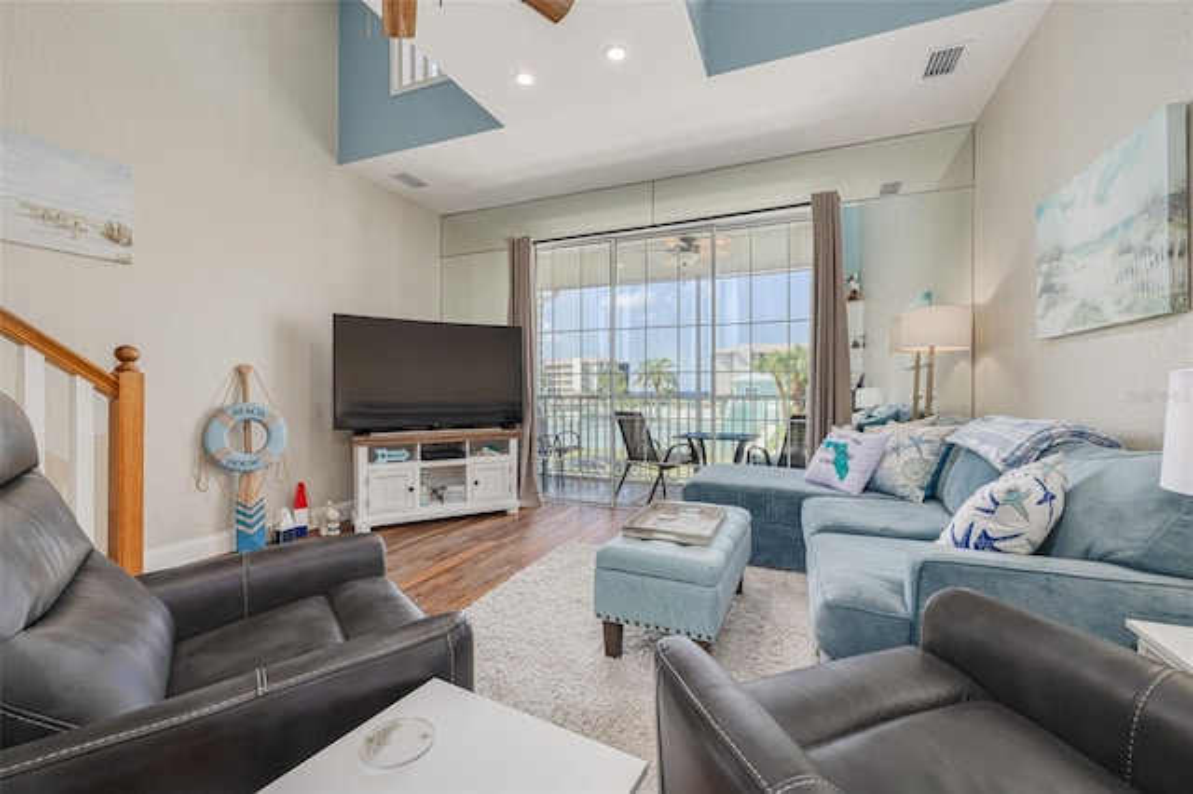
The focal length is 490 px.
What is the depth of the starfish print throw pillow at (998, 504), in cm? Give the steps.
Opposite edges: (937, 542), (1066, 478)
Actual size: about 42.6 cm
Size in pixels = sqrt((1066 - 937)^2 + (542 - 478)^2) = 144 px
Depth = focal length * actual size / size in pixels = 490 * 42.6 / 144 = 145.0 cm
